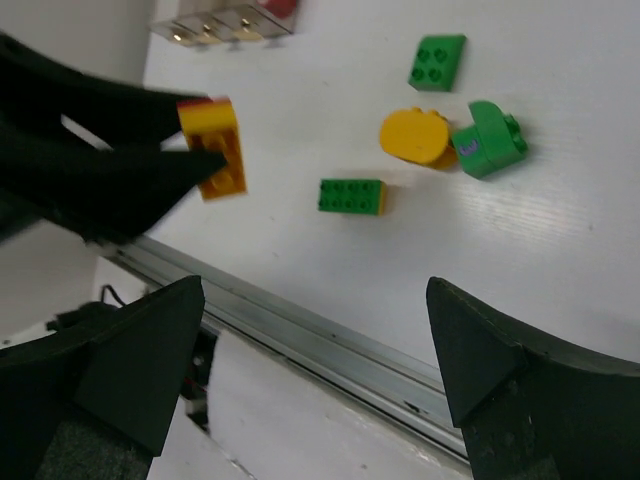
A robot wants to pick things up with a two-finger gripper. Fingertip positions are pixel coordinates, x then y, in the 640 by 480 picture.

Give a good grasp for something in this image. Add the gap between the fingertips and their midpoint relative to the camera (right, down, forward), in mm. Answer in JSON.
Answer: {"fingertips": [[448, 183], [459, 103]], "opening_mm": 65, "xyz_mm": [101, -76, 317]}

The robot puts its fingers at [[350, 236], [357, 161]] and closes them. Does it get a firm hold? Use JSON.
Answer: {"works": true}

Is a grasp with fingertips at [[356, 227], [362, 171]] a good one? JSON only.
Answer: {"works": true}

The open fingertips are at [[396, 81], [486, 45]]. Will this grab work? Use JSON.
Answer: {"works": true}

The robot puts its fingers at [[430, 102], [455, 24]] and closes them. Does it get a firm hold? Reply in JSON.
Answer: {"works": true}

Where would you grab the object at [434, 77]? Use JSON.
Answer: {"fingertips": [[411, 62], [470, 65]]}

